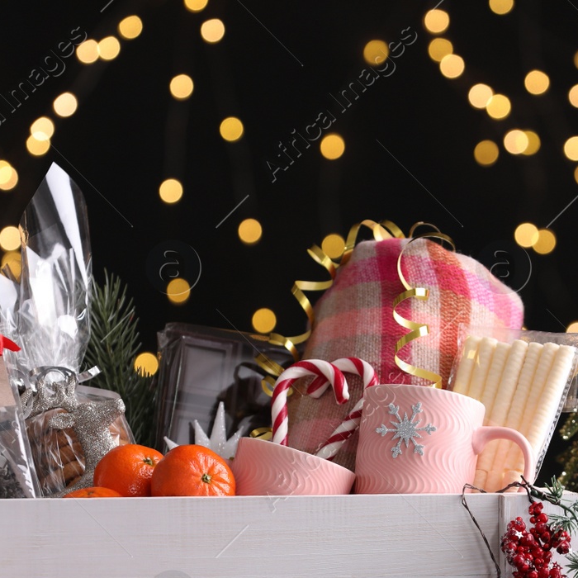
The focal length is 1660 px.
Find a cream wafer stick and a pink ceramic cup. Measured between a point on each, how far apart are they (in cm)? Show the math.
Cream wafer stick: pixel (521, 411), depth ≈ 109.1 cm
Pink ceramic cup: pixel (424, 440), depth ≈ 102.8 cm
Offset in the image plane ≈ 7.0 cm
Depth offset = 109.1 - 102.8 = 6.3 cm
Distance = √(offset in the image plane² + depth offset²) = √(7.0² + 6.3²) = 9.4 cm
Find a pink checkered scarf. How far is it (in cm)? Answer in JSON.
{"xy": [378, 330], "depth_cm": 115.2}
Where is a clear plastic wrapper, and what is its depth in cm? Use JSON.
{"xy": [520, 392], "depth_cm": 109.5}
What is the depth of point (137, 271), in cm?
133.2
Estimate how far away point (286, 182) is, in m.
1.34
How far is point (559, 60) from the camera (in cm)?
133.6
